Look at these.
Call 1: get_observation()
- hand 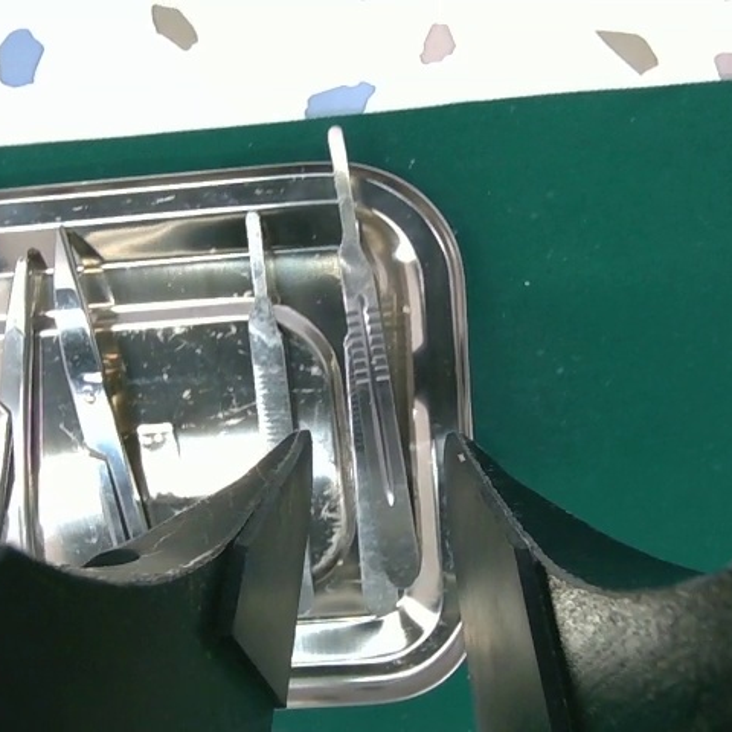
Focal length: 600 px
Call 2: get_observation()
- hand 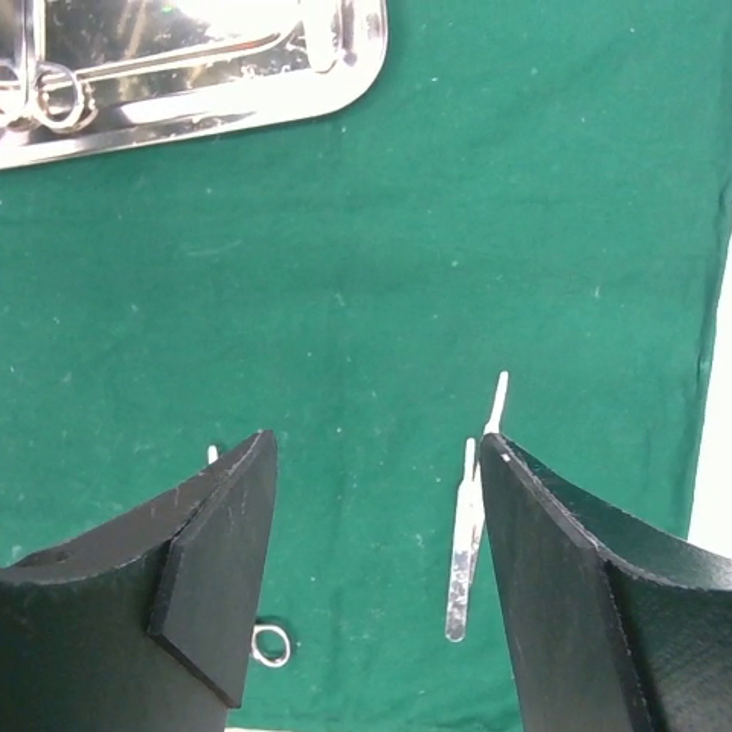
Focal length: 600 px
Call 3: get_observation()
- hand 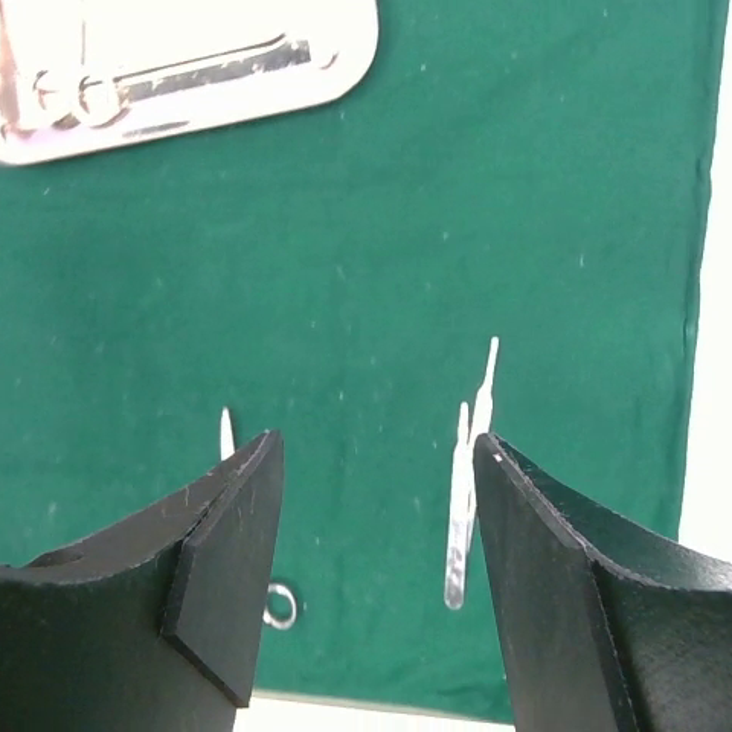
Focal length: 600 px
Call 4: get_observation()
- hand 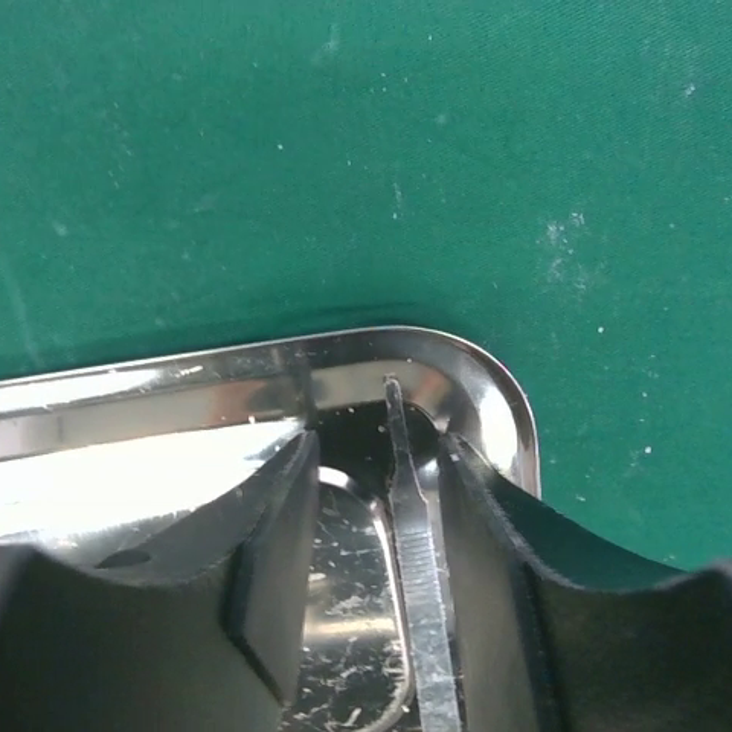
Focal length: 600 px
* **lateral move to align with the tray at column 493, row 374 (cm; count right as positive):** 2.8
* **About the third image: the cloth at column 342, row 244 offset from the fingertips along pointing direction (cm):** 18.3
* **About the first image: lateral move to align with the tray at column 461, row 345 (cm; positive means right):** 2.4
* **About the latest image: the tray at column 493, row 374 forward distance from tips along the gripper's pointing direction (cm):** 1.1
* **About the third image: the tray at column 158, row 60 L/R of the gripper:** left
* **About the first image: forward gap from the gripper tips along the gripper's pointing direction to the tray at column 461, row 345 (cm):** 3.4
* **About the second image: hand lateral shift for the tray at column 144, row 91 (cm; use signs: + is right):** -11.3
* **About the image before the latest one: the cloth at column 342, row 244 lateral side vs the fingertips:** left
